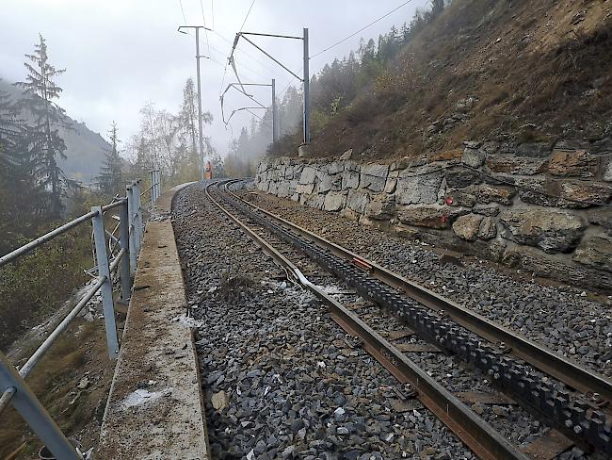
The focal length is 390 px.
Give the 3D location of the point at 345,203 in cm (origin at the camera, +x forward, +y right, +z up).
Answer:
(1181, 119, 81)

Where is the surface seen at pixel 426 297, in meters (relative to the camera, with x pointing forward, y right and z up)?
(5.05, 1.57, -0.87)

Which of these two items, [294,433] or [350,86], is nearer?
[294,433]

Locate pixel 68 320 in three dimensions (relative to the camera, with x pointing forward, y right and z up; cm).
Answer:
(257, -157, -59)

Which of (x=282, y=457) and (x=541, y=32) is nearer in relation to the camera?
(x=282, y=457)

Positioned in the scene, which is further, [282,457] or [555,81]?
[555,81]

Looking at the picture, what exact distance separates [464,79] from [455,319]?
344 inches

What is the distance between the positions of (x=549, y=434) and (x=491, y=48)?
482 inches

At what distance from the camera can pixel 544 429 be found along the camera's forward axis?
2682 millimetres

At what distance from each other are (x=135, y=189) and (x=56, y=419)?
4.79 metres

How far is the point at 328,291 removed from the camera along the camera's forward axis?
17.5 ft

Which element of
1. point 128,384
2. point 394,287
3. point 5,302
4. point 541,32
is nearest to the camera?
point 128,384

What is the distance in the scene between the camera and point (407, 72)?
50.6 ft

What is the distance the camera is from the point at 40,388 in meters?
4.73

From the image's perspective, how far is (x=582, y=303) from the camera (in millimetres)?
4664

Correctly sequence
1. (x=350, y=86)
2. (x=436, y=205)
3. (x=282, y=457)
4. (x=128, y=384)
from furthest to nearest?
1. (x=350, y=86)
2. (x=436, y=205)
3. (x=128, y=384)
4. (x=282, y=457)

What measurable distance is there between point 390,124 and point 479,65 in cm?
295

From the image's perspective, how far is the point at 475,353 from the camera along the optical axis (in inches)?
134

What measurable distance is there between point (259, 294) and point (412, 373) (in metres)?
2.44

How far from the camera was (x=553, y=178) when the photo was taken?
19.1 feet

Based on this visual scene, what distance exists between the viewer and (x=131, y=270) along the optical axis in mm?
6109

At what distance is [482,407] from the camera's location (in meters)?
2.93

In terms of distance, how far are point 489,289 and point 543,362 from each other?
185 centimetres
